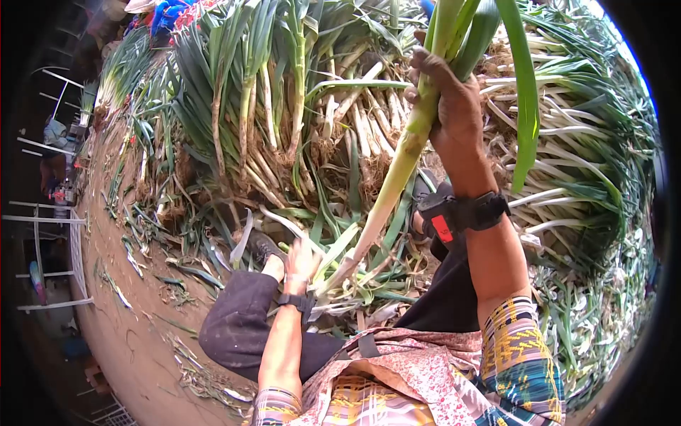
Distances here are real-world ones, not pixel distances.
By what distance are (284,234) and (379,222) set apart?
544 mm

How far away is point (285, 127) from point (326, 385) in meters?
0.654

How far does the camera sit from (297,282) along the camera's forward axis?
0.411 meters

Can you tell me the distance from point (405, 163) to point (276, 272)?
571 mm

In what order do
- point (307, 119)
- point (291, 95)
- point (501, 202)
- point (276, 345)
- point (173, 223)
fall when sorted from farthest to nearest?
point (173, 223), point (307, 119), point (291, 95), point (276, 345), point (501, 202)

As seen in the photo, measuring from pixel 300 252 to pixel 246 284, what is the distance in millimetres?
222

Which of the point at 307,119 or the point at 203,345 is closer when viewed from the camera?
the point at 203,345

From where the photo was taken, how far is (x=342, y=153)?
0.703m

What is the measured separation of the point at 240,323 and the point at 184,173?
72.8 cm

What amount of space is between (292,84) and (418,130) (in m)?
0.520

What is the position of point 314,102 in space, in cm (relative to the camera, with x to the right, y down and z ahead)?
(-6.8, -33.4, 63.2)

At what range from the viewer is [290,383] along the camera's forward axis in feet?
0.860

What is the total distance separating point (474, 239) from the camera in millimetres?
214

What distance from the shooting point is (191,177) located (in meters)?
0.819

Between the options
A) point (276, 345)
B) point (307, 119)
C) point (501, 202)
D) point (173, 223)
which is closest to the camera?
point (501, 202)

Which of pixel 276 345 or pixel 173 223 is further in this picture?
pixel 173 223

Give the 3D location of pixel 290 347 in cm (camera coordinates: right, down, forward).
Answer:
(-8.2, 24.8, 32.5)

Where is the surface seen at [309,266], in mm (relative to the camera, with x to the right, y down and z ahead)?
(-56, 124, 449)

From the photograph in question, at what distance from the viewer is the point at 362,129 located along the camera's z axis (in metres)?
0.641

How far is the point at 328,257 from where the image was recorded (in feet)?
2.059

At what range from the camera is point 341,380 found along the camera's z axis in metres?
0.241

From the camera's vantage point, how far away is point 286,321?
0.354m
